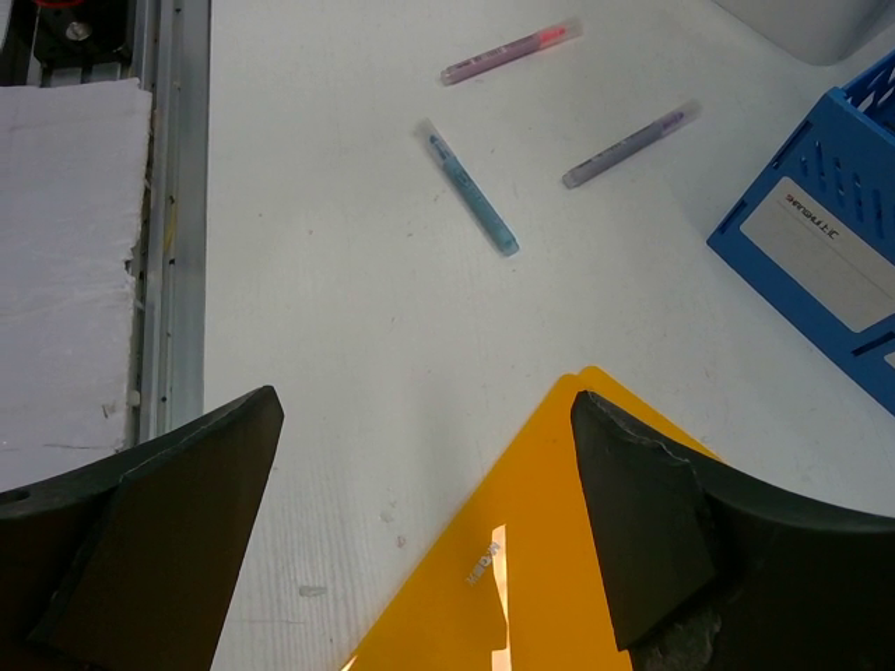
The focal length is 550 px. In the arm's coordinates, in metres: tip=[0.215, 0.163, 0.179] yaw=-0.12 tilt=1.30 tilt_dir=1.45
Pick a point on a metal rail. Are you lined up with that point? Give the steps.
Metal rail: pixel (175, 210)
Spot straight below the gripper: (428, 492)
Error right in the image ≈ -0.186 m
Error up in the image ≈ 0.195 m
Image right, in the arm's axes = (cos(yaw), sin(yaw)) = (cos(-0.12), sin(-0.12)) = (0.993, -0.120)
Image up, in the arm's axes = (-sin(yaw), cos(yaw)) = (0.120, 0.993)
Move = error right × image right + error up × image up = -0.186 × (0.993, -0.120) + 0.195 × (0.120, 0.993) = (-0.161, 0.216) m
Goal = tip + move = (0.215, 0.163) + (-0.161, 0.216) = (0.054, 0.379) m
Length of the move = √((-0.161)² + 0.216²) = 0.269 m
Lined up (within 0.02 m)? 0.269 ≥ 0.02, so no
